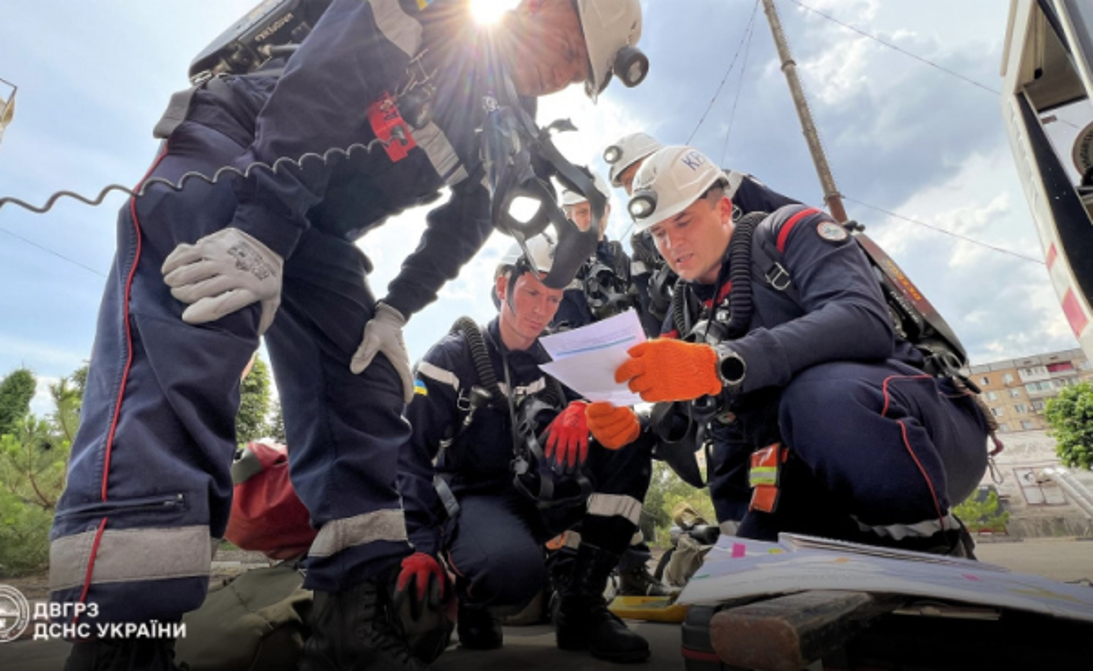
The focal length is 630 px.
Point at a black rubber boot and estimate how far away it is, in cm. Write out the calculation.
Pixel: (592, 611)
Edges: (578, 549), (611, 660)
Span in the image = sqrt((611 - 578)^2 + (660 - 549)^2) = 116 px
Physical span: about 26.1 cm
Depth = focal length * physical span / span in the image = 630 * 26.1 / 116 = 141.8 cm
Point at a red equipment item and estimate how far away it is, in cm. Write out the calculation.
Pixel: (266, 505)
Edges: (250, 443), (283, 558)
Span in the image = sqrt((283 - 250)^2 + (558 - 443)^2) = 120 px
Physical span: about 28.4 cm
Depth = focal length * physical span / span in the image = 630 * 28.4 / 120 = 149.1 cm
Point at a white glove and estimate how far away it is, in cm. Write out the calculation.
Pixel: (224, 276)
Edges: (161, 270), (279, 279)
Span in the image = sqrt((279 - 161)^2 + (279 - 270)^2) = 118 px
Physical span: about 16.3 cm
Depth = focal length * physical span / span in the image = 630 * 16.3 / 118 = 87.0 cm
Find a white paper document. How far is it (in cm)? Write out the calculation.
Pixel: (594, 358)
Edges: (554, 376), (643, 332)
Span in the image = sqrt((643 - 554)^2 + (376 - 332)^2) = 99 px
Physical span: about 18.4 cm
Depth = focal length * physical span / span in the image = 630 * 18.4 / 99 = 117.1 cm
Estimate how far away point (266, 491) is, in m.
1.484
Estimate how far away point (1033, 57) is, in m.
1.896
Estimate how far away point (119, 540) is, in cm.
70.7
